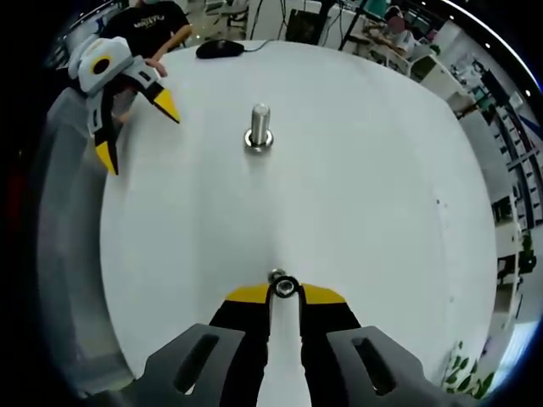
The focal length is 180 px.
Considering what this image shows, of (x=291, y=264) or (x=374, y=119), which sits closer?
(x=291, y=264)

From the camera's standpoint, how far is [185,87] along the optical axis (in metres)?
0.241

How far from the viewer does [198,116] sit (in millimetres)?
226

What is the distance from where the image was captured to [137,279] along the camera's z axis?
15.7 cm

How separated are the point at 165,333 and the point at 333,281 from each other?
0.713ft

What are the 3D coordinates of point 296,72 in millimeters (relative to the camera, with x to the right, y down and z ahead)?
(37, -270, 285)

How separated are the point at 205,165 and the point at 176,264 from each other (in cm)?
12.3

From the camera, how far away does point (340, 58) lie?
0.339 metres

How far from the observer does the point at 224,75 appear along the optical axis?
0.259m

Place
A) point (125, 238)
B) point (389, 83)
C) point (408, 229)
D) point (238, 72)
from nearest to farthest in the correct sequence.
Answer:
point (125, 238)
point (408, 229)
point (238, 72)
point (389, 83)

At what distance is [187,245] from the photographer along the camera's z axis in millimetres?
180

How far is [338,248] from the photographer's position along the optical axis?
0.203m

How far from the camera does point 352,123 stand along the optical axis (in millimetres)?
263

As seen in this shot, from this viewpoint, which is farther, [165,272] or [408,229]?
[408,229]

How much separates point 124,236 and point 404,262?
0.391 m

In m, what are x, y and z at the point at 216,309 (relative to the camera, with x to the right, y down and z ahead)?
(-0.067, 0.111, 0.166)

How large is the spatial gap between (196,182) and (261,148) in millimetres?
89
